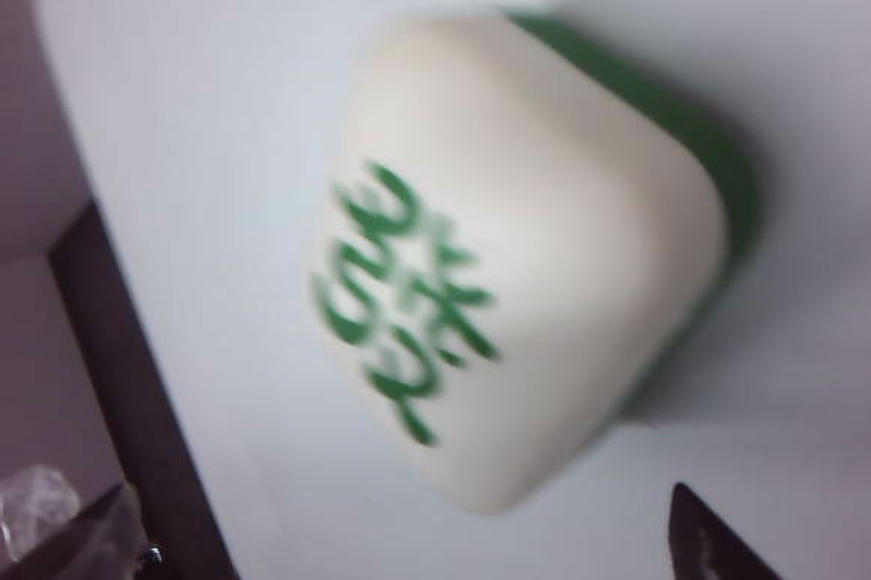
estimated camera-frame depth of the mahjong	119 millimeters.
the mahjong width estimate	81 millimeters.
